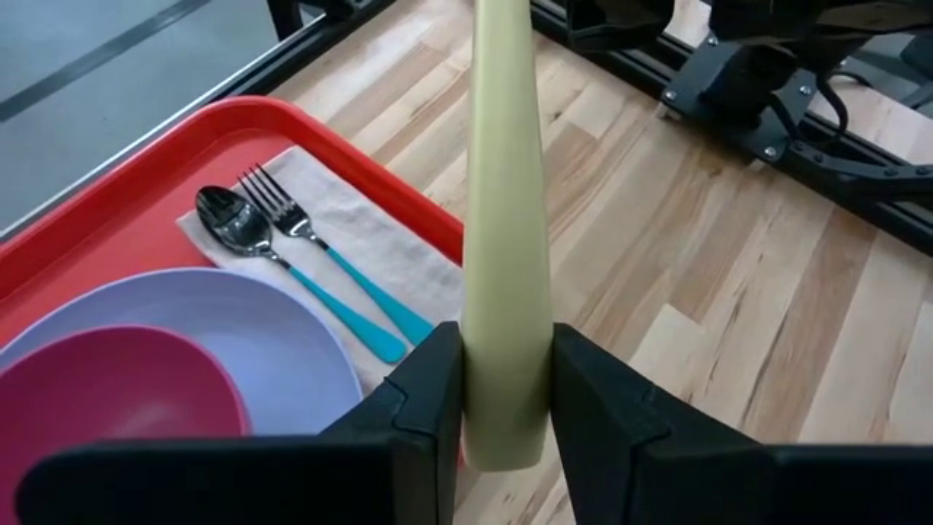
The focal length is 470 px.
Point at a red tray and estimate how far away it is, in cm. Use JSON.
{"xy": [108, 238], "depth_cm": 37.1}
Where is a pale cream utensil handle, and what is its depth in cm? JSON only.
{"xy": [506, 276], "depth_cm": 9.5}
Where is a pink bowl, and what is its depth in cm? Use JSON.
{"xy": [121, 381], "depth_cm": 27.6}
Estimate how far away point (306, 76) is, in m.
0.467
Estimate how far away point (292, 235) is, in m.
0.380
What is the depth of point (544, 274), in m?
0.096
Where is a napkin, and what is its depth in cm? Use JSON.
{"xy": [397, 260], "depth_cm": 37.9}
